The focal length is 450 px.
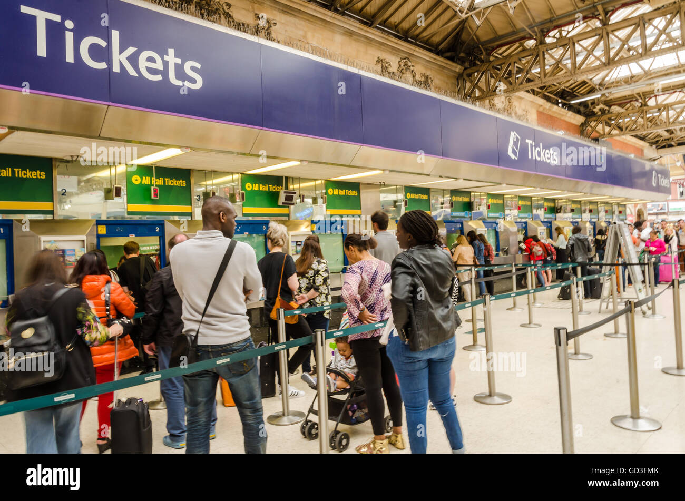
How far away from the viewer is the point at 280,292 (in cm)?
420

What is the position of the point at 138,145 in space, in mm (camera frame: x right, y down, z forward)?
(-2191, -1134, 4852)

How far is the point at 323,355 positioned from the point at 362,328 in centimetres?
31

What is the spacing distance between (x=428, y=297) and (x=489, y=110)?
8612 mm

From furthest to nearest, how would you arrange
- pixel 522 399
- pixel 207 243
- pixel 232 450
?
pixel 522 399
pixel 232 450
pixel 207 243

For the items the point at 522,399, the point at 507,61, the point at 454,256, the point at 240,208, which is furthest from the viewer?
the point at 507,61

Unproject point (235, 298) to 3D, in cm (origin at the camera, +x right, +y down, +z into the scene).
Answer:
(-53, 24, 224)

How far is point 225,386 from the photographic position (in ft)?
13.2

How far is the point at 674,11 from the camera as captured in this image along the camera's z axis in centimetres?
958

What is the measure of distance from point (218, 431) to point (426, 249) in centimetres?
225

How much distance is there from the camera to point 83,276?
3.18 m

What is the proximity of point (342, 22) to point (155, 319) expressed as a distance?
8.00 meters

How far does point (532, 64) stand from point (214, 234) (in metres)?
11.6

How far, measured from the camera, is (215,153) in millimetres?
5375

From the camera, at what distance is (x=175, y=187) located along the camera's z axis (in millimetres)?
6379

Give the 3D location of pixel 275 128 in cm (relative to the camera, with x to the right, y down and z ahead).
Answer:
(-82, -150, 557)

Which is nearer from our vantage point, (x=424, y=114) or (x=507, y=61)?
(x=424, y=114)

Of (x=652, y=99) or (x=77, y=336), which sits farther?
(x=652, y=99)

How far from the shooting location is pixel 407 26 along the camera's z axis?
10.6 meters

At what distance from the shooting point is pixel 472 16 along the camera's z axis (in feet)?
32.3

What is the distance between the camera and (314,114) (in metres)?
6.06

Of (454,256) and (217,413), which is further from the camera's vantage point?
(454,256)
